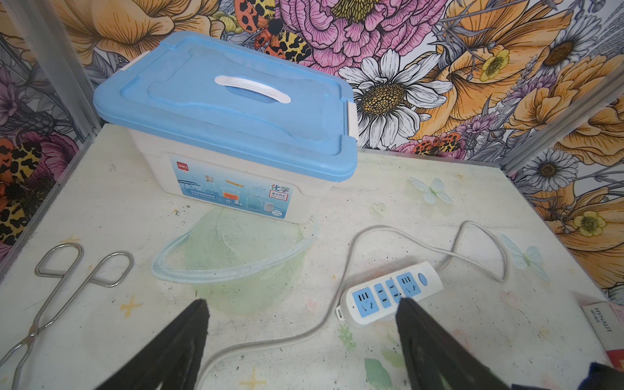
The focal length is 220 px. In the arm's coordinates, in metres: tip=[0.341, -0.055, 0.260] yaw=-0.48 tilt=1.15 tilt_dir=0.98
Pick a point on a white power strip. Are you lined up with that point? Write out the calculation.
White power strip: at (369, 301)
Spot straight below the gripper: (260, 353)
Gap right in the picture ≈ 0.156 m
Gap up in the picture ≈ 0.061 m
Picture right, in the arm's axes = (cos(yaw), sin(yaw)) = (cos(-0.48), sin(-0.48)) = (0.887, -0.462)
Picture up, in the arm's axes = (-sin(yaw), cos(yaw)) = (0.462, 0.887)
Move = gap right · picture right + gap up · picture up = 0.156 · (0.887, -0.462) + 0.061 · (0.462, 0.887) = (0.167, -0.018) m
Goal = tip + move = (0.341, -0.055) + (0.167, -0.018) = (0.508, -0.073) m
Distance to move = √(0.167² + (-0.018)²) = 0.168 m
Lined up (within 0.02 m)? 0.168 ≥ 0.02, so no
